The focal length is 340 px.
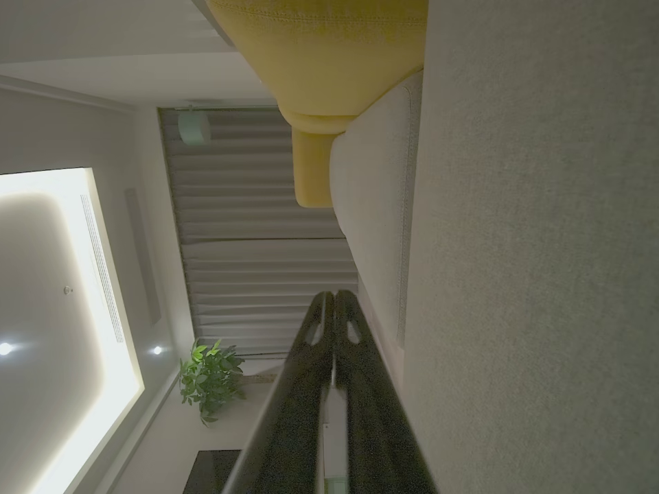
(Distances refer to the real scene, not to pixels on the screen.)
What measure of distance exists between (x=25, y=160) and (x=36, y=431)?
6.100ft

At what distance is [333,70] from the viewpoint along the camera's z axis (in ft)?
2.322

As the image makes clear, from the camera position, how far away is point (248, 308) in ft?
13.922

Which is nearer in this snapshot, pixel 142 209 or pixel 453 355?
pixel 453 355

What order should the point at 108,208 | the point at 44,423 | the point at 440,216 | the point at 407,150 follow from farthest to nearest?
the point at 108,208, the point at 44,423, the point at 407,150, the point at 440,216

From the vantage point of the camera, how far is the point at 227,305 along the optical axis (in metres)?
4.238

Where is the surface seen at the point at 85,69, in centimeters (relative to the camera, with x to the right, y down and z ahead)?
(-140.7, -102.3, 198.5)

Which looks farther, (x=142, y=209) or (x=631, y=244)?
(x=142, y=209)

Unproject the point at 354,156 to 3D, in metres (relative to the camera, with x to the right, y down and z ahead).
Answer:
(0.082, -0.296, 1.133)

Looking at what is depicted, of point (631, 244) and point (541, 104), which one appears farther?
point (541, 104)

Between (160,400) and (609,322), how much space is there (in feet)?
14.548

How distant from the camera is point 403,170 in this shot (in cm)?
62.8

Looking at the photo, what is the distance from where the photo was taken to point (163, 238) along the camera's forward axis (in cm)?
397.1

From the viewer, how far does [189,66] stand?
1990mm

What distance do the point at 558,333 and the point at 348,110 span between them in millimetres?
1324

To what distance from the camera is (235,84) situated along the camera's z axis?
2.505 meters

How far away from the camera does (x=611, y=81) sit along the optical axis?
0.137m

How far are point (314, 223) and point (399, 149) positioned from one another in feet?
11.219

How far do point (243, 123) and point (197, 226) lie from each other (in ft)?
4.176

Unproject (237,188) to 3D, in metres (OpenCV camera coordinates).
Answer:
(-1.046, -0.661, 3.901)

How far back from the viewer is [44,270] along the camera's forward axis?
2.354 metres

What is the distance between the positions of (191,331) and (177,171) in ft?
6.502

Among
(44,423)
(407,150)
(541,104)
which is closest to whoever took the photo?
(541,104)
